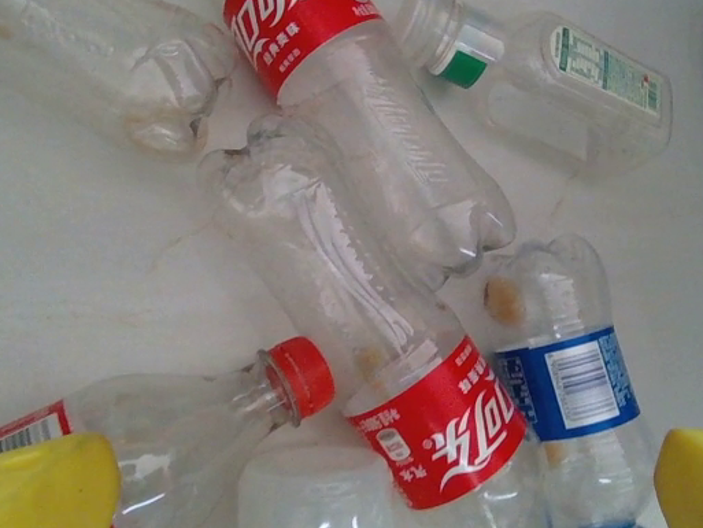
Prompt: In this picture, how far from the camera is the spot at (262,261)?
1: 21.1 cm
2: 12.1 cm
Response: 1: 21.1 cm

Prompt: Find the depth of the spot at (59,117).
1: 15.7 cm
2: 23.4 cm
Response: 2: 23.4 cm

Prompt: From this vantage point, how far off is the spot at (315,456)?
1: 19.4 cm
2: 38.5 cm
Response: 1: 19.4 cm

Prompt: Please report the distance between the lens and the spot at (520,386).
1: 34.5 cm
2: 24.2 cm
Response: 2: 24.2 cm

Prompt: How far from the camera would you say the spot at (141,130) is?
1: 11.4 cm
2: 6.3 cm
3: 20.7 cm
4: 37.8 cm
Response: 3: 20.7 cm

Prompt: Guess how far the spot at (333,168) is from the lens.
1: 21.6 cm
2: 33.9 cm
Response: 1: 21.6 cm

Prompt: Need depth of the spot at (52,295) from the camera.
1: 45.9 cm
2: 21.7 cm
3: 205.3 cm
4: 97.1 cm
Response: 2: 21.7 cm

